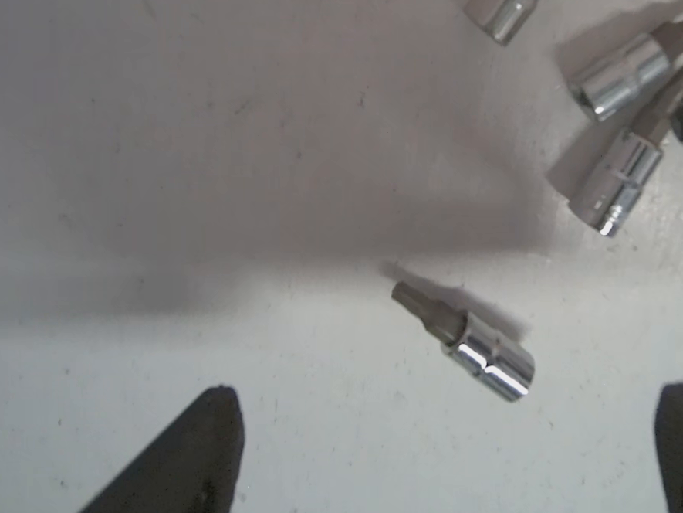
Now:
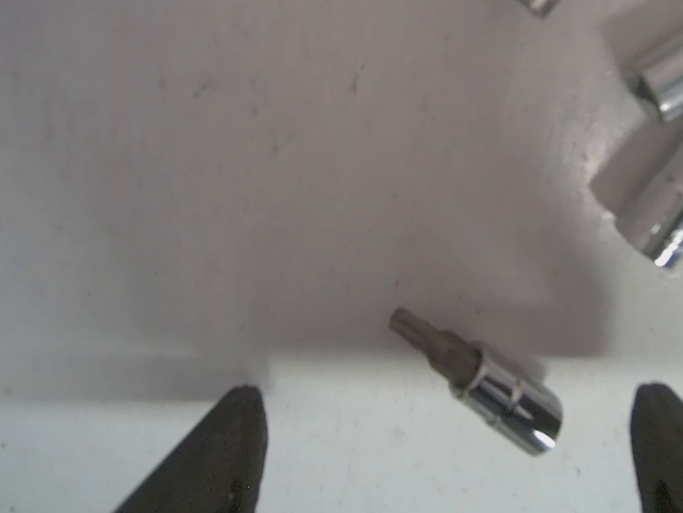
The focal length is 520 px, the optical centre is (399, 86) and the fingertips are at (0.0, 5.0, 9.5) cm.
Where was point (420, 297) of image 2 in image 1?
[414, 272]
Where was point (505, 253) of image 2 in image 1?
[483, 232]
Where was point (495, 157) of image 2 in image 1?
[472, 156]
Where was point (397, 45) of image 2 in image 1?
[394, 69]
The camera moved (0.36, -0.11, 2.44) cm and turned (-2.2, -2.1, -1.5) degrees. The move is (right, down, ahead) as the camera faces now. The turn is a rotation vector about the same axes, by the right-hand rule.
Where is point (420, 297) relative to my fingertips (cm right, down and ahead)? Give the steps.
Same point in image 1: (414, 272)
Lens distortion: small
Corrected for the turn = (414, 272) rotated by (2.2, 2.1, 1.5) degrees = (428, 251)
Parallax in y = 251 - 297 = -46 px
Pixels from centre = 251 - 86 = 165 px
Depth = (focal length · move down - pixels from centre · move ahead) / parallax = (520 · (-0.11) - 165 · 2.44) / (-46) = (-57.2 - 402.6) / (-46) = -459.8 / (-46) = 10.0 cm
Right of the camera ≈ 0.4 cm
Down from the camera ≈ 3.8 cm
From the fingertips = (right, down, depth) - fingertips = (0.4, 3.8, 10.0) - (0.0, 5.0, 9.5) = (0.4, -1.2, 0.5) cm
Between the fingers? maybe
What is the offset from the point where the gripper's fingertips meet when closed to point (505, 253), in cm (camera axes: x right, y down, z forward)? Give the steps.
Same point in image 1: (483, 232)
Lens distortion: small
Corrected for the turn = (483, 232) rotated by (2.2, 2.1, 1.5) degrees = (498, 214)
Parallax in y = 214 - 253 = -39 px
Pixels from centre = 214 - 86 = 128 px
Depth = (focal length · move down - pixels from centre · move ahead) / parallax = (520 · (-0.11) - 128 · 2.44) / (-39) = (-57.2 - 312.32) / (-39) = -369.52 / (-39) = 9.5 cm
Right of the camera ≈ 1.9 cm
Down from the camera ≈ 2.8 cm
From the fingertips = (right, down, depth) - fingertips = (1.9, 2.8, 9.5) - (0.0, 5.0, 9.5) = (1.9, -2.2, 0.0) cm
Between the fingers? no
